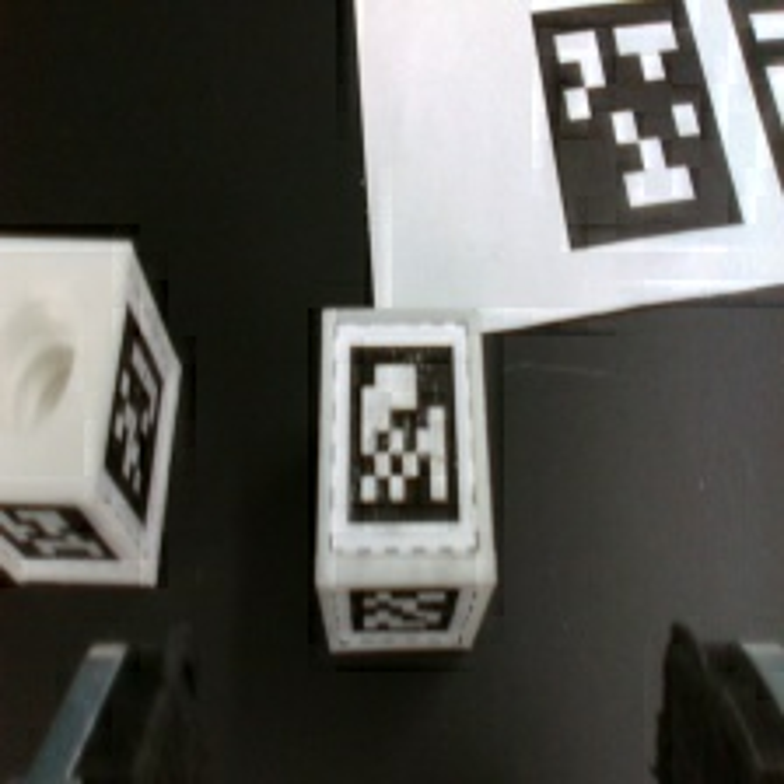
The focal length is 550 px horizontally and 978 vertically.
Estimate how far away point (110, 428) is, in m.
0.103
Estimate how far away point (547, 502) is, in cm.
12.8
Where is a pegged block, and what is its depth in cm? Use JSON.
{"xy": [404, 551], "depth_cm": 9.5}
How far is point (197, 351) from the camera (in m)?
0.136
